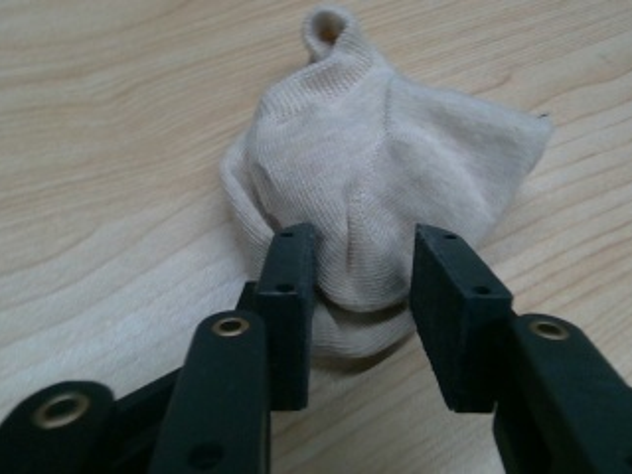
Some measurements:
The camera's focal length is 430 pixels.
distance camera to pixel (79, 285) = 11.1cm
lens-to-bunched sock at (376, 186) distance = 10.6cm
